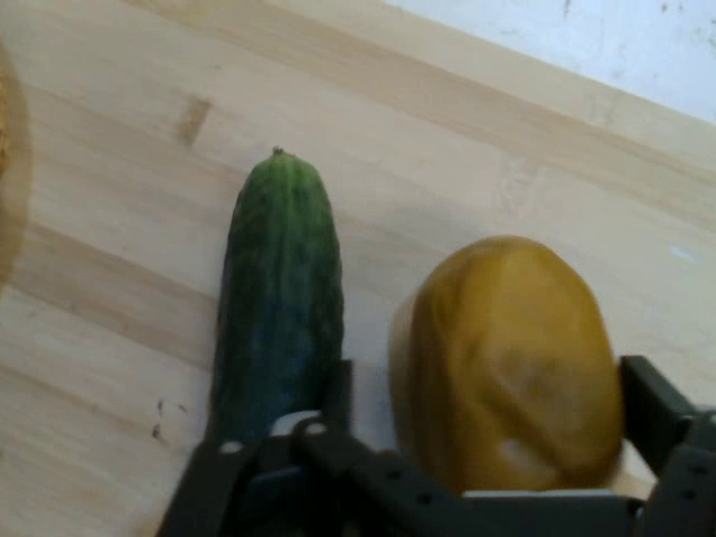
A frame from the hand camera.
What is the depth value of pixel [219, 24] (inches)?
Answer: It's about 11.2 inches away.
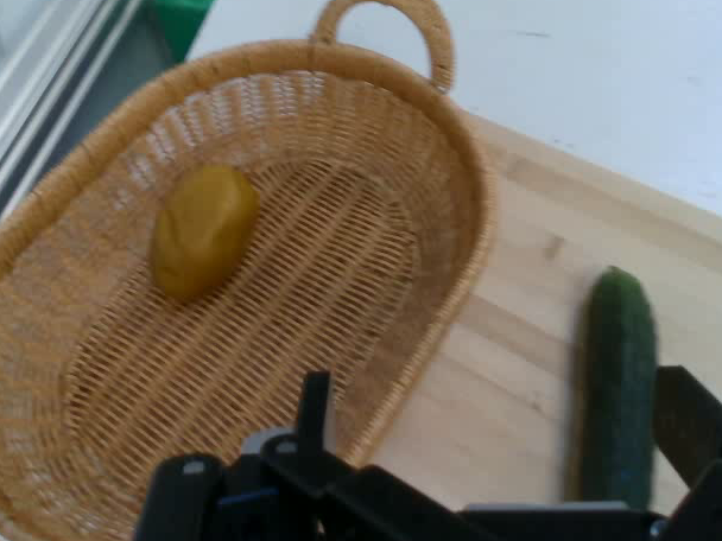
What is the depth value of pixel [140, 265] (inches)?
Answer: It's about 19.1 inches away.
